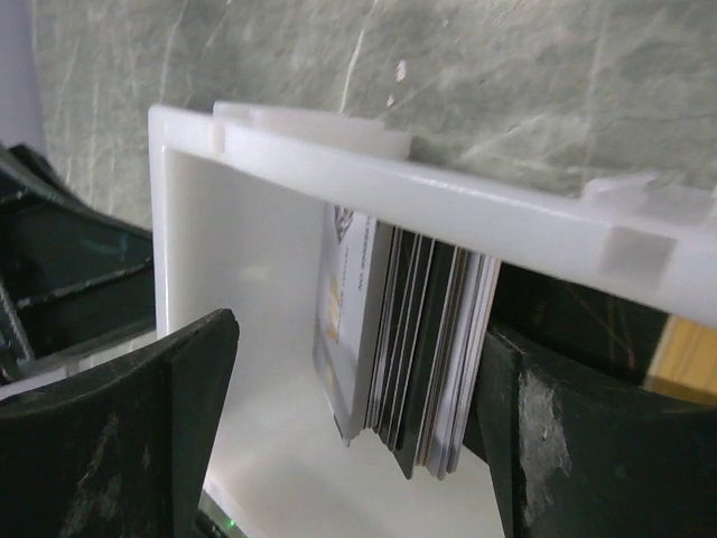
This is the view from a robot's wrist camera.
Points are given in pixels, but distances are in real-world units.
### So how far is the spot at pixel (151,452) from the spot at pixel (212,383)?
Close to 4 centimeters.

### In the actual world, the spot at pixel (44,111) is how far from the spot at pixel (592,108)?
Looks like 47 centimeters.

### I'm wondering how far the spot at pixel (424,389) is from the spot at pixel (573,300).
5 centimeters or so.

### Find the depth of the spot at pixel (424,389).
13 centimeters.

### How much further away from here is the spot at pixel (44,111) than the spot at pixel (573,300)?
The spot at pixel (44,111) sits 28 centimeters further back.

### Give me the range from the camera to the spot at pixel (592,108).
Its depth is about 12 centimeters.

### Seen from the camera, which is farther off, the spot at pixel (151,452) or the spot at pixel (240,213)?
The spot at pixel (240,213) sits farther back.

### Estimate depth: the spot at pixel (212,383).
The spot at pixel (212,383) sits about 13 centimeters away.

